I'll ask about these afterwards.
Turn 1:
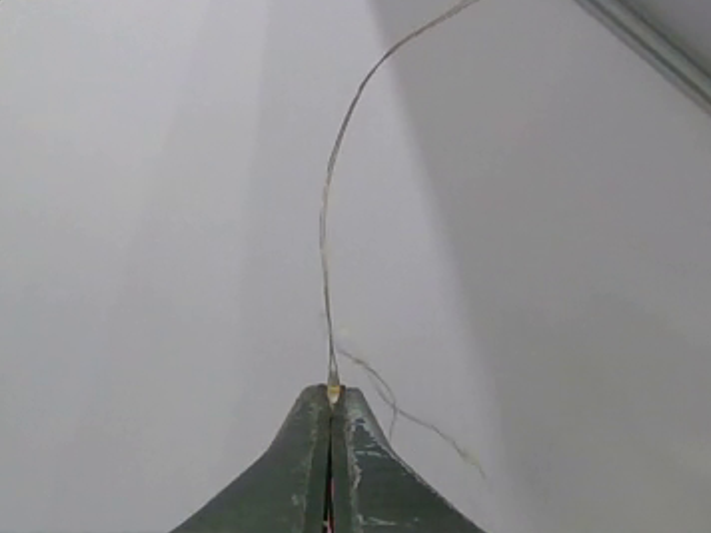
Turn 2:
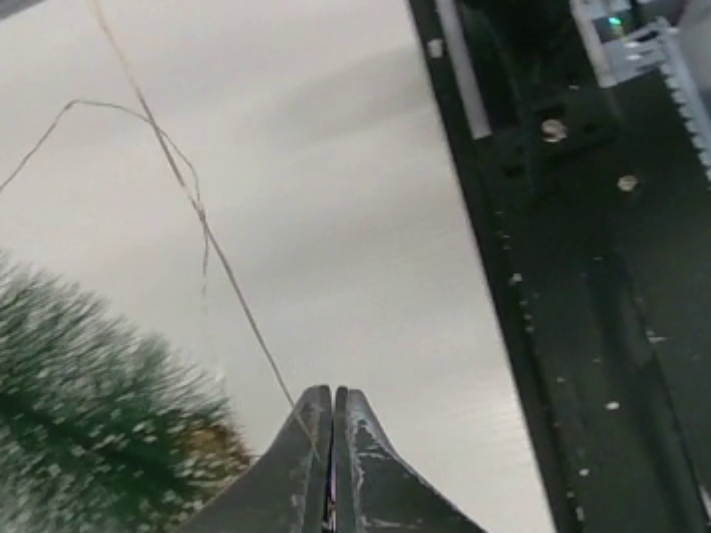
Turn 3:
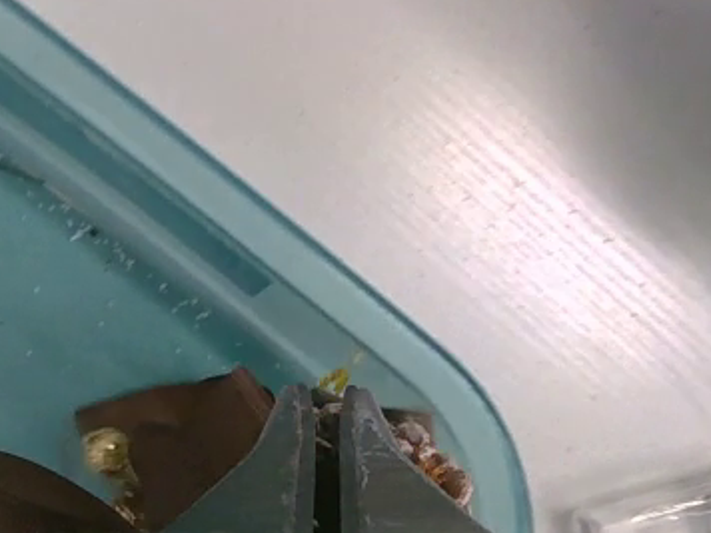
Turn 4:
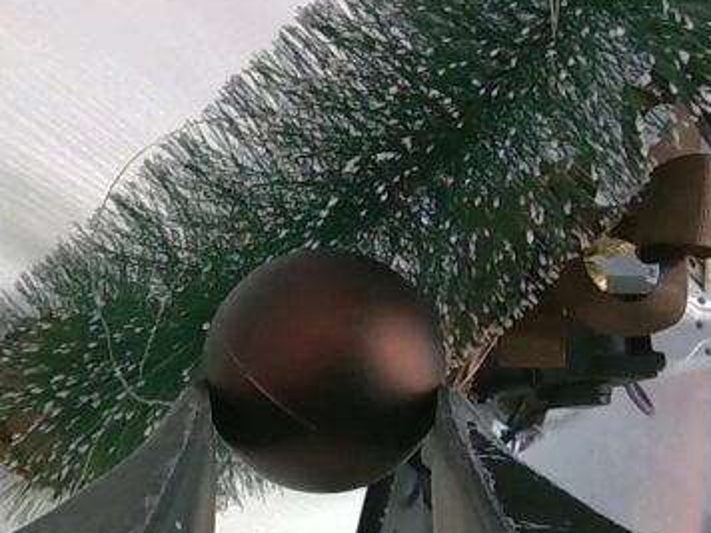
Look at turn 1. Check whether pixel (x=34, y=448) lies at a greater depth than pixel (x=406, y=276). Nope.
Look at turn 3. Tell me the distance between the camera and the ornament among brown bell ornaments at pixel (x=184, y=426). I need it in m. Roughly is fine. About 0.27 meters.
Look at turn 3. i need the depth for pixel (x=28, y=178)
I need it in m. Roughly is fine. The depth is 0.27 meters.
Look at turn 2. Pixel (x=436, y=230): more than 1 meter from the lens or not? Nope.
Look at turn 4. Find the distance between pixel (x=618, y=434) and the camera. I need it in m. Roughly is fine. Estimated at 0.75 meters.
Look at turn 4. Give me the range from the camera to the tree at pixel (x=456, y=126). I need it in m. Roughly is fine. Roughly 0.18 meters.
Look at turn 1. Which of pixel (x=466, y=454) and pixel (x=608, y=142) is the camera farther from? I'd go with pixel (x=608, y=142).
